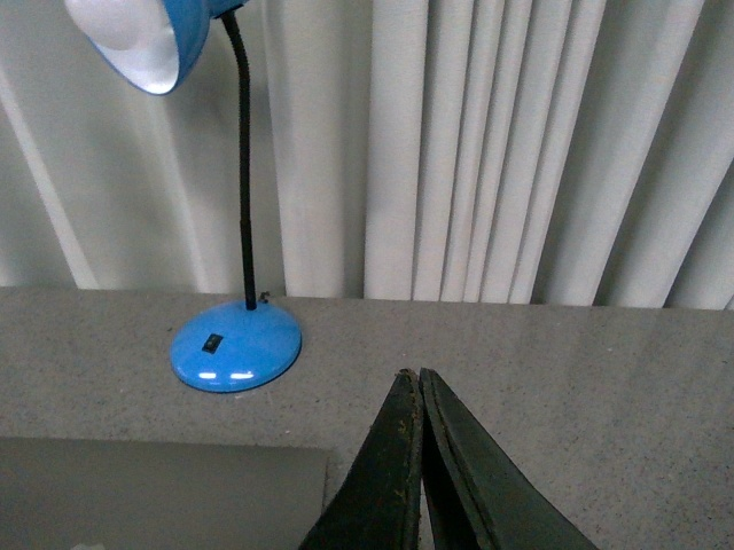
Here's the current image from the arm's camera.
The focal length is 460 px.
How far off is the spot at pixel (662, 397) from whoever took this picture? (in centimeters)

I'd say 45.5 centimeters.

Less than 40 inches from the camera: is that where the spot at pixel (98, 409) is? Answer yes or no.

yes

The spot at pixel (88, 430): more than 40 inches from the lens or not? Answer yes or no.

no

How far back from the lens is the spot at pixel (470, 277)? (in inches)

It's roughly 22.4 inches from the lens.

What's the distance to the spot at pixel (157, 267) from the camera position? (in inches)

Maybe 24.3 inches.

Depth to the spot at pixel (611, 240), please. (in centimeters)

53.8 centimeters, roughly.

